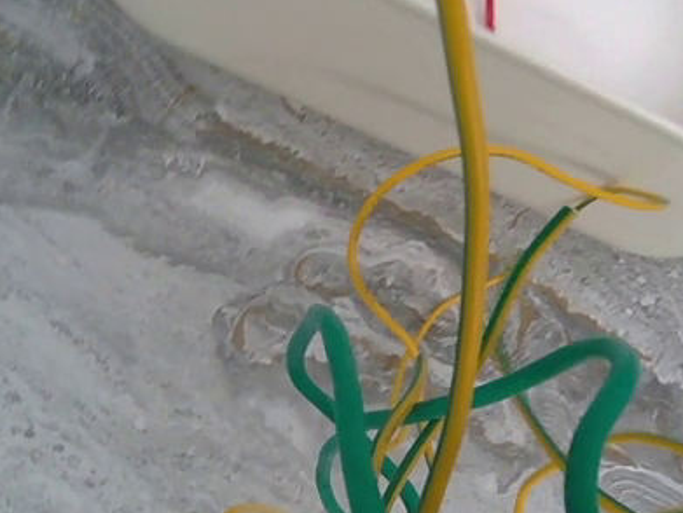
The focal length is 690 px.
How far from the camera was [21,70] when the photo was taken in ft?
0.669

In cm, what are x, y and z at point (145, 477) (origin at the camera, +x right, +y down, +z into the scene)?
(-5.2, 5.9, 17.8)

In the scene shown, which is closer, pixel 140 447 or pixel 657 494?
pixel 140 447

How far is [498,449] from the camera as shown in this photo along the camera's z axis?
0.670ft

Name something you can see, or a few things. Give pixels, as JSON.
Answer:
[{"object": "tangled cables", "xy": [346, 440]}]

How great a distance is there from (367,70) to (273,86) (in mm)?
38

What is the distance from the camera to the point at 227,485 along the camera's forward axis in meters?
0.182

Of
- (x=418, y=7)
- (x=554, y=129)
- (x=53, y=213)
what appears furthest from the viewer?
(x=53, y=213)

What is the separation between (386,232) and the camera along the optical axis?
8.54 inches

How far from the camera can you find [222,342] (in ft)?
0.636

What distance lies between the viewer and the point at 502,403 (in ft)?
0.686

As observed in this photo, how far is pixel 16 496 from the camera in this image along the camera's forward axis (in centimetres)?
16.9

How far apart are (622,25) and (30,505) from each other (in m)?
0.254

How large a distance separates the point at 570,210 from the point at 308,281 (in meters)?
0.082

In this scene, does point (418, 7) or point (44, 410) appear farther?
point (44, 410)

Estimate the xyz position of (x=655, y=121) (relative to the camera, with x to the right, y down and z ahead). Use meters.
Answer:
(0.071, -0.030, 0.155)

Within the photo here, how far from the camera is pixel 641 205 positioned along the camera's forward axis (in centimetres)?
18.9
